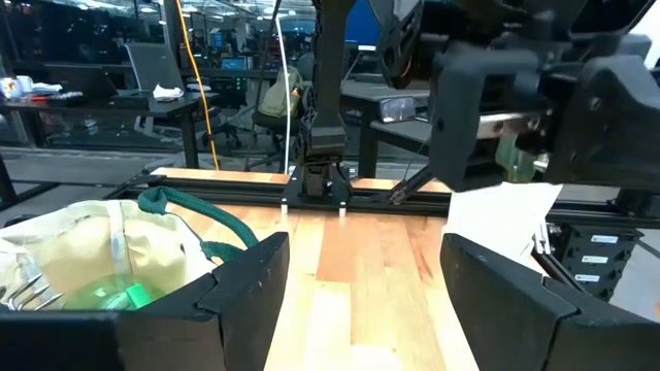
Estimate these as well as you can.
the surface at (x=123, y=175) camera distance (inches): 113.9
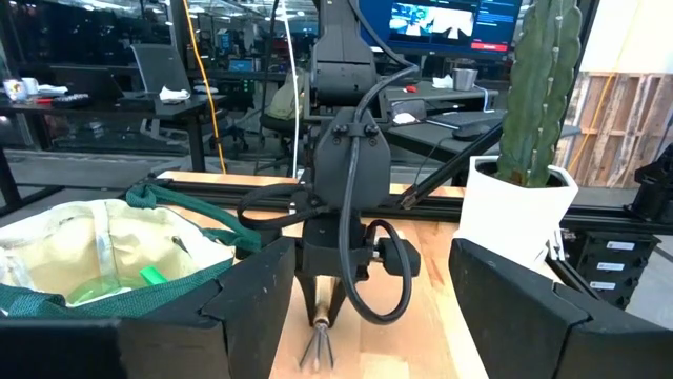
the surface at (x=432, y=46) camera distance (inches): 47.5
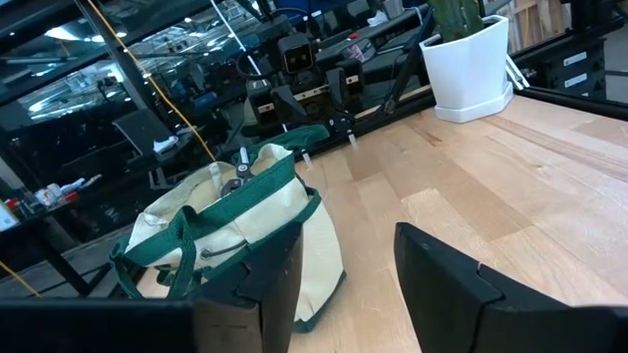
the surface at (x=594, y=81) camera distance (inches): 27.1
